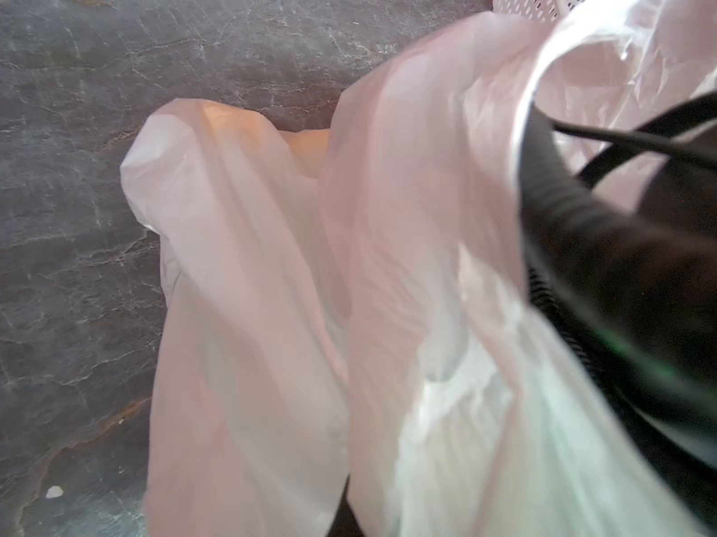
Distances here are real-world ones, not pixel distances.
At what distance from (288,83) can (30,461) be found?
0.296m

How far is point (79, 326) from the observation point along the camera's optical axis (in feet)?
0.630

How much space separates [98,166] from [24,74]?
0.225 feet

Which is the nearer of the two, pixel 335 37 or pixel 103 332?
pixel 103 332

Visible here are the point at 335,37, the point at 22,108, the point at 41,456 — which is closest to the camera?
the point at 41,456

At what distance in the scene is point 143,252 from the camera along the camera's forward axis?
21.2 centimetres

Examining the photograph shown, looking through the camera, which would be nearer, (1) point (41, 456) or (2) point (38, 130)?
(1) point (41, 456)

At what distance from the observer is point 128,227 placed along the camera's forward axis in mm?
212

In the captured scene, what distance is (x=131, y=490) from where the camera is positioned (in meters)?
0.184

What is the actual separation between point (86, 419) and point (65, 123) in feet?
0.578

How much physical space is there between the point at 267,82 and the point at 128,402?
249 millimetres

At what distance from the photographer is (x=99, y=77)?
8.85 inches

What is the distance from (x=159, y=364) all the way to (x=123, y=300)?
5.1cm

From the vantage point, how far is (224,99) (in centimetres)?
25.5

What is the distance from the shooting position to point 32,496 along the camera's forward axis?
0.560 feet

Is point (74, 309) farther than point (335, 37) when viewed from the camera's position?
No

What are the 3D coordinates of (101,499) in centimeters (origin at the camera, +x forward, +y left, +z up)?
(17.9, 14.2, -12.0)

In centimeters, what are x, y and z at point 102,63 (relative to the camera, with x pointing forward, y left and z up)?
(22.8, 18.1, 13.7)

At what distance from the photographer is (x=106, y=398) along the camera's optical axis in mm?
189

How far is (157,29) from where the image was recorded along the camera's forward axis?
247 millimetres

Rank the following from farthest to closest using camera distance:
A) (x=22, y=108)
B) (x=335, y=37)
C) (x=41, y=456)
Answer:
(x=335, y=37) > (x=22, y=108) > (x=41, y=456)

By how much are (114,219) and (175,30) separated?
0.509 feet

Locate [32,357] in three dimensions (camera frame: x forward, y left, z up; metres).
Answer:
(0.182, 0.181, -0.047)
